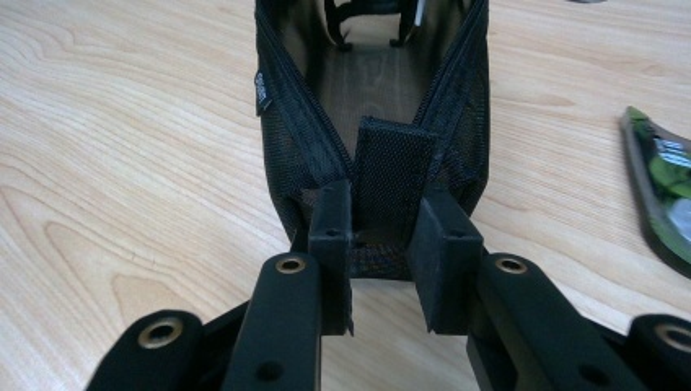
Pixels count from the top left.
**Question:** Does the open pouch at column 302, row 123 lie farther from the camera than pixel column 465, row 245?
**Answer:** yep

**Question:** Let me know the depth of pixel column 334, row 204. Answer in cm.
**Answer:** approx. 8.6 centimeters

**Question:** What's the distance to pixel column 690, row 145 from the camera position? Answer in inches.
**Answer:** approx. 6.7 inches

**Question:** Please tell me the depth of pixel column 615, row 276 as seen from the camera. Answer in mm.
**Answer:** approx. 147 millimeters

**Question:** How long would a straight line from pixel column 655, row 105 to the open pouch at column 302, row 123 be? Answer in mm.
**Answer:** approx. 229 millimeters

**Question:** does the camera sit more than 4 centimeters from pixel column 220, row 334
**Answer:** yep

